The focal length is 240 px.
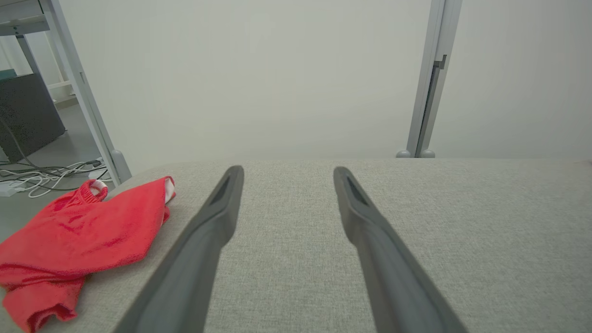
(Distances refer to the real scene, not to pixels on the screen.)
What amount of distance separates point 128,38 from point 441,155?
0.956m

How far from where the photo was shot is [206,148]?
30.11 inches

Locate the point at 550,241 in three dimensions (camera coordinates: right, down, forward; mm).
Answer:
(254, 75, 223)

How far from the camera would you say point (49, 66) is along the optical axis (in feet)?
7.525

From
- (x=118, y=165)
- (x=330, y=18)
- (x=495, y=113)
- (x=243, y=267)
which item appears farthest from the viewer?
(x=118, y=165)

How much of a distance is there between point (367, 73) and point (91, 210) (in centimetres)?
61.3

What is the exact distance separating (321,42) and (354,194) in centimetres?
58.3

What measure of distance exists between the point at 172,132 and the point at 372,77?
0.629m

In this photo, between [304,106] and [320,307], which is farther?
[304,106]

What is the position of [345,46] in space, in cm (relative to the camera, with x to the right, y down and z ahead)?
(12.4, -30.0, 57.2)

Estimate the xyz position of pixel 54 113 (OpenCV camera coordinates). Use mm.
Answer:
(-1669, -366, 1535)

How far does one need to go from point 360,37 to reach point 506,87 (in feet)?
1.321

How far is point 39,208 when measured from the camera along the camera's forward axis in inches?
36.73

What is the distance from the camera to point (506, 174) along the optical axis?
34.3 centimetres

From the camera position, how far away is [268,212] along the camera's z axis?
293 mm

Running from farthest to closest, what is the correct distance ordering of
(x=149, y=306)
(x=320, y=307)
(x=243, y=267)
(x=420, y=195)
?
(x=420, y=195) → (x=243, y=267) → (x=320, y=307) → (x=149, y=306)

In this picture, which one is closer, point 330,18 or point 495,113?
point 330,18

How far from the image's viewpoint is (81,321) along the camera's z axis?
0.624ft

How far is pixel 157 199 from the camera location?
0.254 metres

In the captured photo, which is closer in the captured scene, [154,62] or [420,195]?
[420,195]

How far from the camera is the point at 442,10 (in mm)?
517

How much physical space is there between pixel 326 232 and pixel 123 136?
0.828m

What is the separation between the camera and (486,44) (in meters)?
0.538
